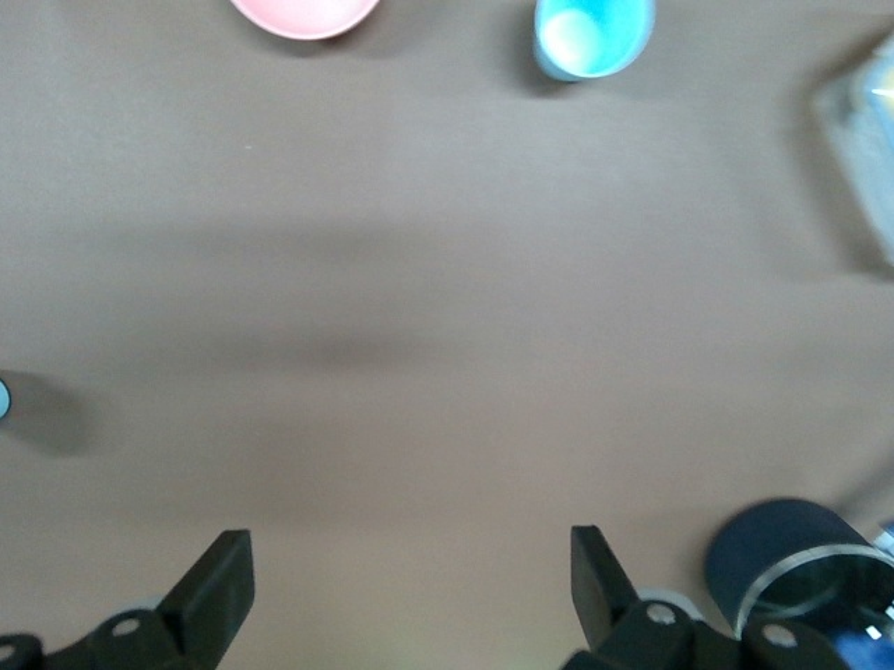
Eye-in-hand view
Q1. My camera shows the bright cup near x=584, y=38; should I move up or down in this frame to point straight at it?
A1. Up.

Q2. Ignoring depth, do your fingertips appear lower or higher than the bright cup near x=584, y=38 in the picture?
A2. Lower.

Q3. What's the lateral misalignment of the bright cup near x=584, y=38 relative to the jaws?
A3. Right by 124 millimeters.

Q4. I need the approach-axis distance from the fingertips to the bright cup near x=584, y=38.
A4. 309 millimeters.

